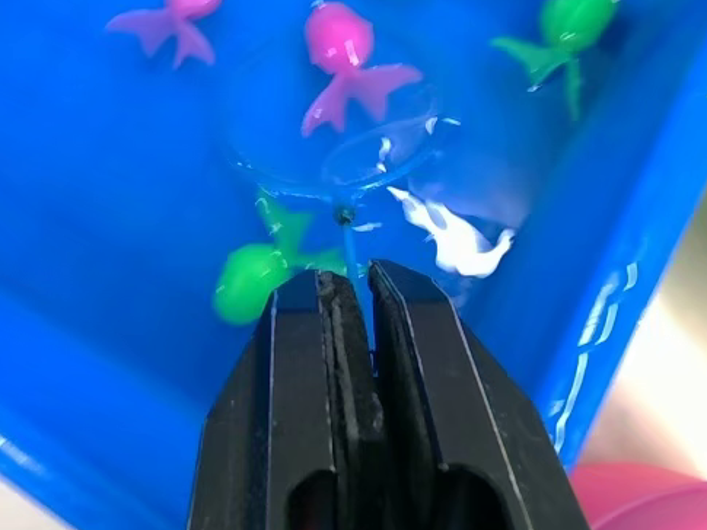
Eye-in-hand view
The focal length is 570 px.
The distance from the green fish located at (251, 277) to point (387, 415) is 3 inches.
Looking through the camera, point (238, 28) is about 7 inches away.
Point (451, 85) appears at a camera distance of 7 inches.
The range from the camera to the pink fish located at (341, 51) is 7 inches.
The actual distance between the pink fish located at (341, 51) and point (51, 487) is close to 5 inches.
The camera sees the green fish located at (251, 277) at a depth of 6 inches.
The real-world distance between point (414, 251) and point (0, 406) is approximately 4 inches.
